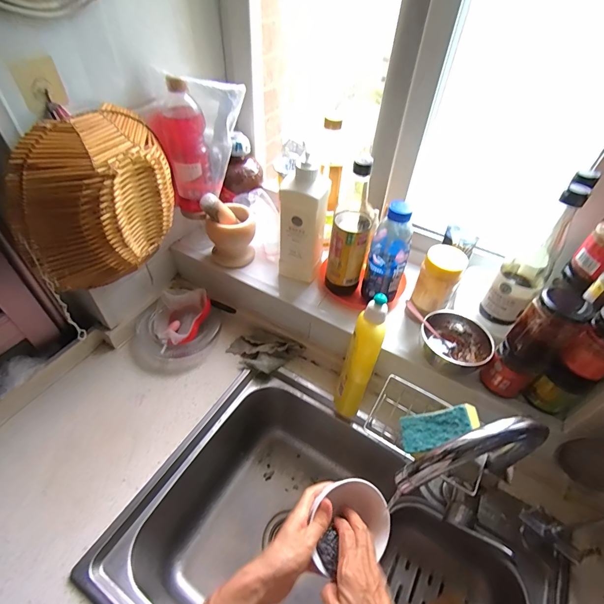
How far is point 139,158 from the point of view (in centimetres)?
54.7

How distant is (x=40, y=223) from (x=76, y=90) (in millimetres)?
648

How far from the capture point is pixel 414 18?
533 millimetres

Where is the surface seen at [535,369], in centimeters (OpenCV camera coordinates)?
(35.2, 10.1, 52.9)

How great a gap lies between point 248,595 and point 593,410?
0.506 metres

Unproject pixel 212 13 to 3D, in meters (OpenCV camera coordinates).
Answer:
(-0.174, -0.561, 0.680)

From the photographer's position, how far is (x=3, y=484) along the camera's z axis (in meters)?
0.576

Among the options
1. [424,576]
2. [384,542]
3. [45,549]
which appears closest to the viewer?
[384,542]

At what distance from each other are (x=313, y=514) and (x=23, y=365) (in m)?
0.604

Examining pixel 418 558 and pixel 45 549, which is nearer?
pixel 45 549

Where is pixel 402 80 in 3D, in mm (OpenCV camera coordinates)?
(170, -375, 593)

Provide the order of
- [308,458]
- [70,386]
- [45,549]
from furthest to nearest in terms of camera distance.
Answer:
1. [308,458]
2. [70,386]
3. [45,549]

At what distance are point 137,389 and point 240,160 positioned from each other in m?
0.541

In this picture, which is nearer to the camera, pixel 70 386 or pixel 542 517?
pixel 542 517

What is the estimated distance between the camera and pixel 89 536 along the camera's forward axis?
1.730ft

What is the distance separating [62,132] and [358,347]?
52.9 centimetres

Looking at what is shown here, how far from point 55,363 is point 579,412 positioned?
0.912 metres

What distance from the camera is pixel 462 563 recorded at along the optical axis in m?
0.592

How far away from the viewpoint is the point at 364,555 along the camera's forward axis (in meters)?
0.417

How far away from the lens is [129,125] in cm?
55.4

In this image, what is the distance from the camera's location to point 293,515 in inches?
17.32

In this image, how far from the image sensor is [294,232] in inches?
26.22

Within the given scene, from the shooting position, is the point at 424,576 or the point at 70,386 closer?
the point at 424,576
